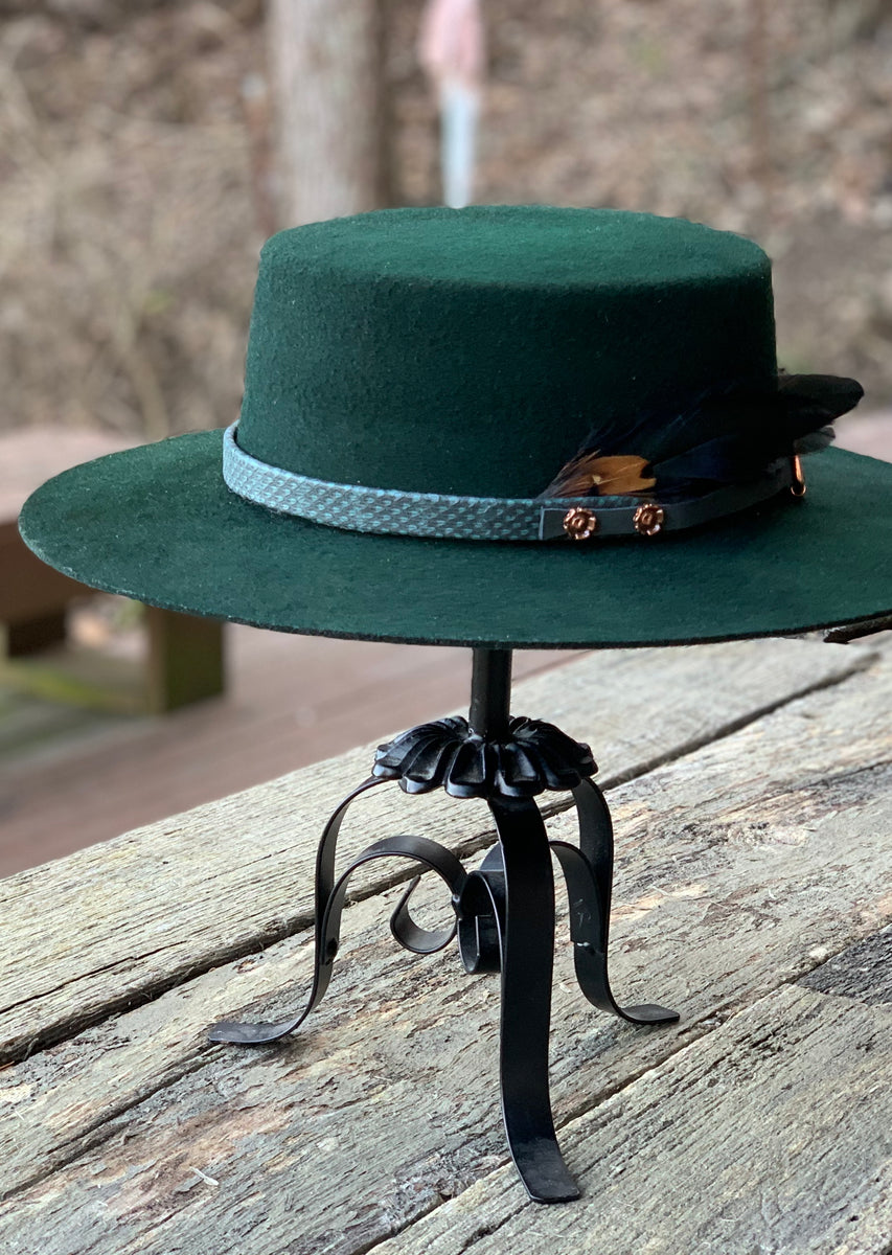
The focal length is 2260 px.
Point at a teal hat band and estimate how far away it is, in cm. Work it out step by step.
Pixel: (479, 508)
Edges: (224, 478), (796, 483)
Span in the image = √((796 − 224)² + (483 − 478)²) = 572 px
Real span ≈ 19.6 cm
Depth = focal length × real span / span in the image = 2260 × 19.6 / 572 = 77.4 cm
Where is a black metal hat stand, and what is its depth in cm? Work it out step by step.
Pixel: (492, 893)
Edges: (477, 648), (533, 1199)
Span in the image = √((533 − 477)² + (1199 − 648)²) = 554 px
Real span ≈ 20.8 cm
Depth = focal length × real span / span in the image = 2260 × 20.8 / 554 = 84.9 cm
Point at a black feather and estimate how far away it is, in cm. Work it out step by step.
Pixel: (726, 432)
Edges: (542, 495), (861, 396)
Span in the image = √((861 − 542)² + (495 − 396)²) = 334 px
Real span ≈ 11.5 cm
Depth = focal length × real span / span in the image = 2260 × 11.5 / 334 = 77.8 cm
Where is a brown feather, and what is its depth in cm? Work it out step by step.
Pixel: (600, 477)
Edges: (548, 484), (655, 479)
Span in the image = √((655 − 548)² + (484 − 479)²) = 107 px
Real span ≈ 3.6 cm
Depth = focal length × real span / span in the image = 2260 × 3.6 / 107 = 76.0 cm
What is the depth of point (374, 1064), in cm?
88.8
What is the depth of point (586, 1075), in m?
0.881
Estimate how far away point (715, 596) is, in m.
0.748
